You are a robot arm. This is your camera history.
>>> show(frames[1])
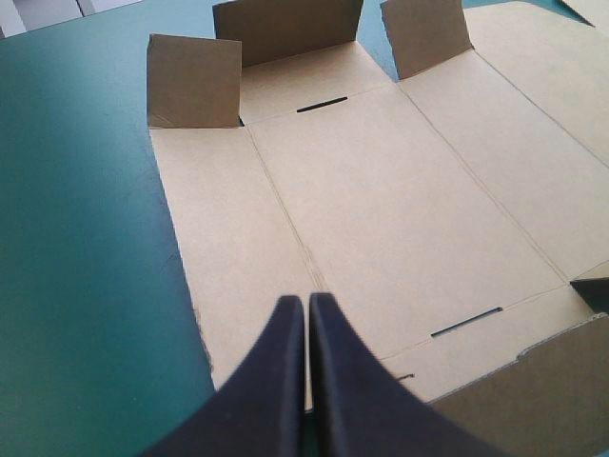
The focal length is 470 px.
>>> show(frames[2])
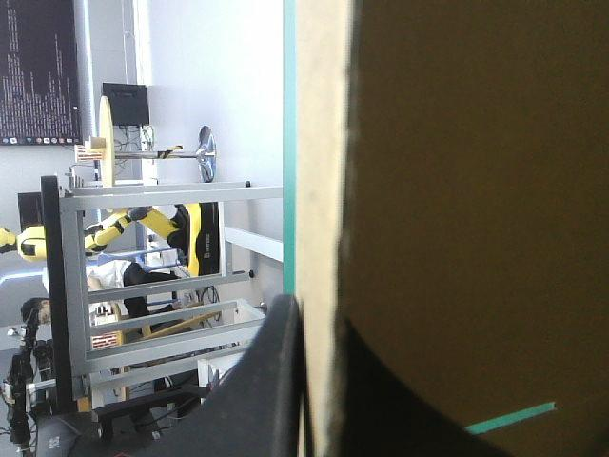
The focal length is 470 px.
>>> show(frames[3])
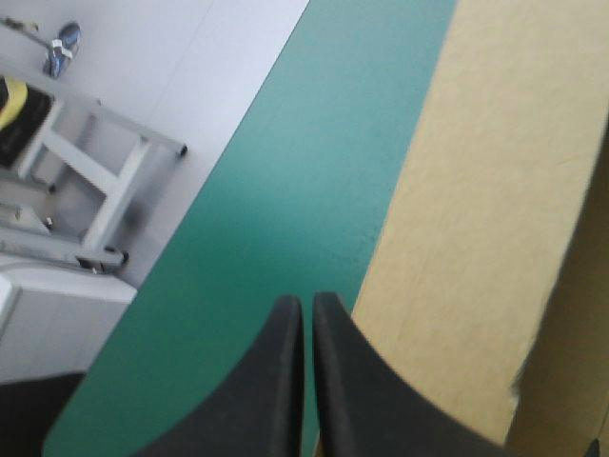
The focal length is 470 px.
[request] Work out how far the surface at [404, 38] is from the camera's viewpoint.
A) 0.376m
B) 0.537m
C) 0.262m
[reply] B) 0.537m
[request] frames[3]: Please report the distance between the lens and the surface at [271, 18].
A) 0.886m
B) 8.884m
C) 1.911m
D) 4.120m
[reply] C) 1.911m
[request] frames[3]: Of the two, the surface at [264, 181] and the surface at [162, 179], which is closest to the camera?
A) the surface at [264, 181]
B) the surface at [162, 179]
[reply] A) the surface at [264, 181]
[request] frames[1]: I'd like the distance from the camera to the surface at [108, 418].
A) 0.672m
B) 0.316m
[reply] B) 0.316m
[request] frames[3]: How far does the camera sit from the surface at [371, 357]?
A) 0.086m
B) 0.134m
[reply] A) 0.086m
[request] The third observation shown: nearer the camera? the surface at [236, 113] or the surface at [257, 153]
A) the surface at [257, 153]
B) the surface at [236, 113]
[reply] A) the surface at [257, 153]
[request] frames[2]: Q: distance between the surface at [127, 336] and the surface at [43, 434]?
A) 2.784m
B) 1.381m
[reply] B) 1.381m
